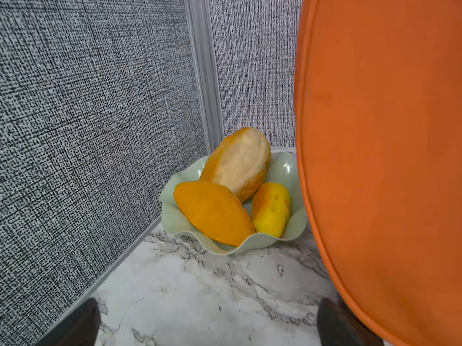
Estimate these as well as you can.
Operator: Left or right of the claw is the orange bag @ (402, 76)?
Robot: From what I can see, right.
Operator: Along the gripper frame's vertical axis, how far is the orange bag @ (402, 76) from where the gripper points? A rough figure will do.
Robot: Move the gripper 8 cm up.
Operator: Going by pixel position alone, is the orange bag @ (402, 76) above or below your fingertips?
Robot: The orange bag @ (402, 76) appears above the fingertips in the image.
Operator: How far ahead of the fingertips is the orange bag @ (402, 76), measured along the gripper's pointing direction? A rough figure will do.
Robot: Around 4 cm forward.
